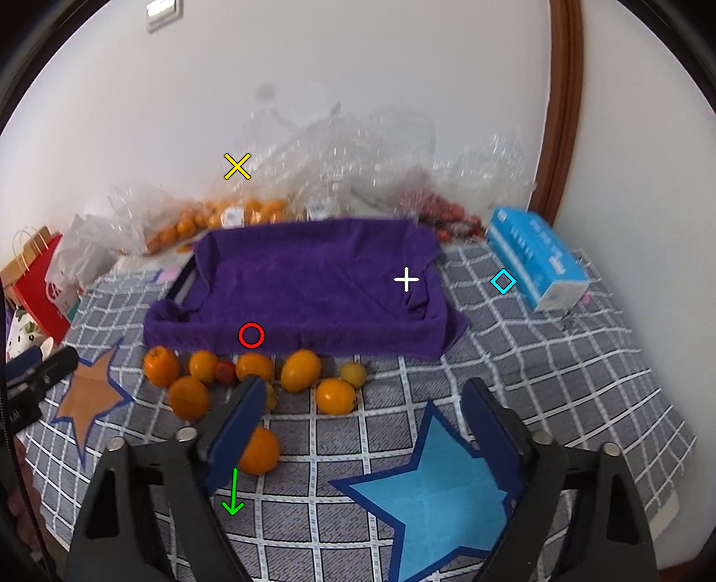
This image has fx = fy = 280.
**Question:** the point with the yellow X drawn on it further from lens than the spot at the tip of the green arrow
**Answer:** yes

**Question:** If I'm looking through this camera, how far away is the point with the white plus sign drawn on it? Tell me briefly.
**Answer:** Looks like 33.3 cm.

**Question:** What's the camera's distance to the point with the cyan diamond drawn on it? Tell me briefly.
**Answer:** I'd estimate 32.2 cm.

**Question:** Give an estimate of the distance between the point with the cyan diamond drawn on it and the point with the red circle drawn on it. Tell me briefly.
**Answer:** My estimate is 30.3 cm.

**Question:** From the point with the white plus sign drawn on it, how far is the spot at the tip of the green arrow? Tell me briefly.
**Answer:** Around 30.7 cm.

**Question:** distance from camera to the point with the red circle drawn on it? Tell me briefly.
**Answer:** Roughly 25.1 cm from the viewpoint.

